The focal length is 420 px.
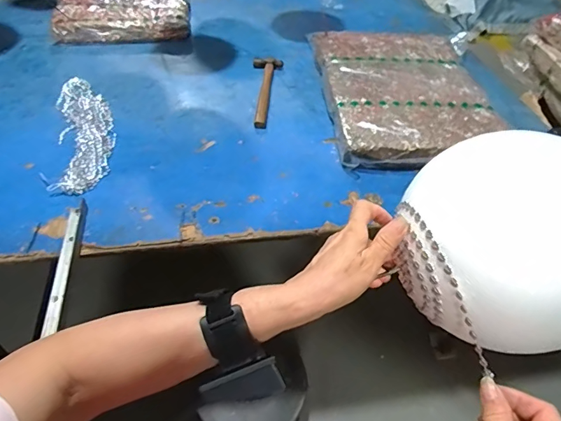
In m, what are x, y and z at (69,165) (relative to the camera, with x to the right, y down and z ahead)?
(-0.385, -0.081, 0.770)

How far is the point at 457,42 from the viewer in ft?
3.914

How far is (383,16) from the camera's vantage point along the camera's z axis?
139.9 cm

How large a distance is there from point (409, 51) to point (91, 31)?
2.737 ft

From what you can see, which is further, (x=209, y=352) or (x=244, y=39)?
(x=244, y=39)

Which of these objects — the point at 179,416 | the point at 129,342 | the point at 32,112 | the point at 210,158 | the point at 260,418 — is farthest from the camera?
the point at 179,416

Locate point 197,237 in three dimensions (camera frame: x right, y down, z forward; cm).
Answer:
(-13.6, 4.5, 69.1)

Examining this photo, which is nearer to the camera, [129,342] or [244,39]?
[129,342]

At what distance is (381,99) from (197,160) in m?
0.413

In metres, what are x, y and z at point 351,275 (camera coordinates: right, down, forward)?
(0.059, 0.054, 0.351)

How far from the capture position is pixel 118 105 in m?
0.954

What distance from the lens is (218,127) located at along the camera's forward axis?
0.913 metres

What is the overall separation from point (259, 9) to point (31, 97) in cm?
74.2

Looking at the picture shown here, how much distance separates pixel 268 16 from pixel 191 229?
2.943ft

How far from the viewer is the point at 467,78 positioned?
1.000m

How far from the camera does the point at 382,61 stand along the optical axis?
104.0 cm

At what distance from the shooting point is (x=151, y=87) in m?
1.028

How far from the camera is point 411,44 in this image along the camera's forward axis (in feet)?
3.643

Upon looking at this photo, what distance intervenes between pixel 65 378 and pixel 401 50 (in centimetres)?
104.9

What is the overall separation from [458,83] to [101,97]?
2.675 ft

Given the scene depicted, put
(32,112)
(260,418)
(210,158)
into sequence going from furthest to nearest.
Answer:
(260,418) > (32,112) > (210,158)

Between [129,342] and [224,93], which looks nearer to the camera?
[129,342]

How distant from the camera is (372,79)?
0.972 meters
